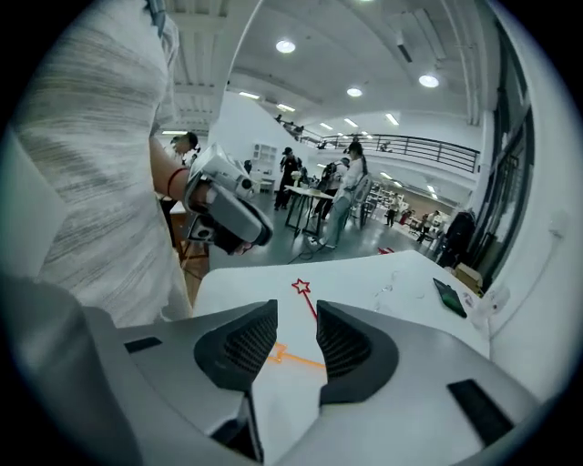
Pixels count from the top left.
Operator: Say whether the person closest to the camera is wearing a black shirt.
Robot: No, the person closest to the camera is wearing a light grey or white shirt.
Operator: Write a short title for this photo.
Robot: Gripper over a table in a busy workspace
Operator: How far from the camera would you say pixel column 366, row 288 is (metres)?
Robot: 0.35 metres.
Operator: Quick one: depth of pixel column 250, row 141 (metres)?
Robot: 3.99 metres.
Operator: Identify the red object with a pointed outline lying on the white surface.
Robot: It is a stick with a star-shaped outline at its end.
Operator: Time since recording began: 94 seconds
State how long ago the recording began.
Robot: 94 seconds
